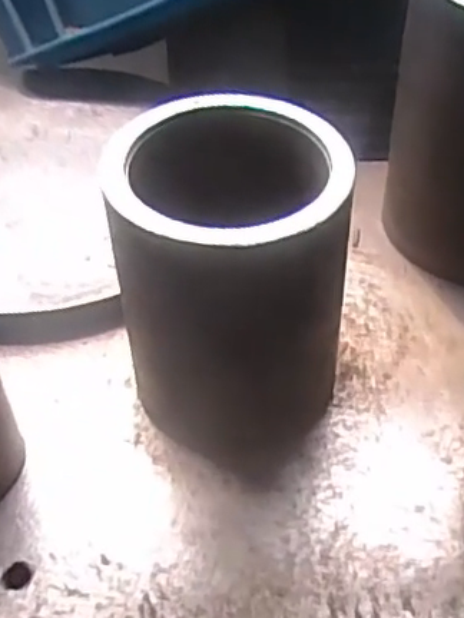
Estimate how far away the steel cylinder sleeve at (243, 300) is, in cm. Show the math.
Endpoints: (227, 92), (227, 462)
True size ~ 18.8 cm
Size in the image = 462 - 92 = 370 px
Focal length ~ 830 px
Depth = focal length * true size / size in the image = 830 * 18.8 / 370 = 42.2 cm
